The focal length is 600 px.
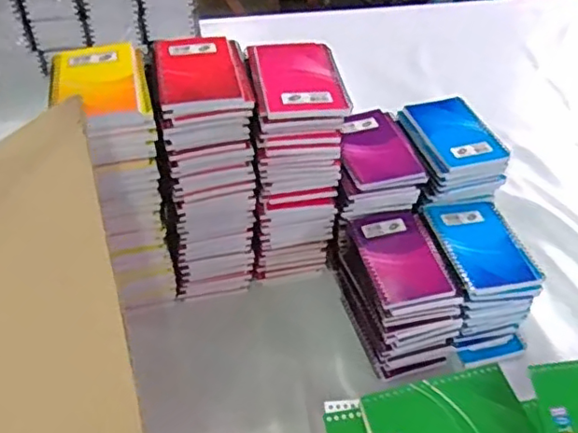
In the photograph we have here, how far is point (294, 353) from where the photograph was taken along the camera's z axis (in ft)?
2.386

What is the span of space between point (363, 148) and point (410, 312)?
0.204m

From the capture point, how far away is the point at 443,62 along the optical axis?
1.200 m

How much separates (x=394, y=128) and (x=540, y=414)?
38.9 cm

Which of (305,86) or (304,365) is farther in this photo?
(304,365)

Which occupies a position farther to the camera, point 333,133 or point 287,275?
point 287,275

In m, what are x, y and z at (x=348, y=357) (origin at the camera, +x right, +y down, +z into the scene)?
(0.073, 0.172, 0.725)

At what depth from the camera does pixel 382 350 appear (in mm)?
680

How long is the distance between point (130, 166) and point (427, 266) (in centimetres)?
34.1

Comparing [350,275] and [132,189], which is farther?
[350,275]

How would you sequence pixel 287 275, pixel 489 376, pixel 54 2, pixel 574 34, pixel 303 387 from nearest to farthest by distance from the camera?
pixel 489 376 → pixel 303 387 → pixel 287 275 → pixel 54 2 → pixel 574 34

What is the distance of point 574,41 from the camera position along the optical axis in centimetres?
129.6

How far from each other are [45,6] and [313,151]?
720 mm

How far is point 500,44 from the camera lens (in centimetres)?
127.3

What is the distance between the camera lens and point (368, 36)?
1261 mm

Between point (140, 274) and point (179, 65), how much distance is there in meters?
0.244

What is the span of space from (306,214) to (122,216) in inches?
8.40

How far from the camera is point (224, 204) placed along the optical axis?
0.694m

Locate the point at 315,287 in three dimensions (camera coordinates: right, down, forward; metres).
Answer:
(0.035, 0.094, 0.787)

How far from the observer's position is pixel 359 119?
0.777m

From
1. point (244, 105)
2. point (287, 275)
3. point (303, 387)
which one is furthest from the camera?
point (287, 275)

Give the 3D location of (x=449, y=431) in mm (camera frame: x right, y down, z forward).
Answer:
(133, 179, 493)

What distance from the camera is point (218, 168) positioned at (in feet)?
2.145
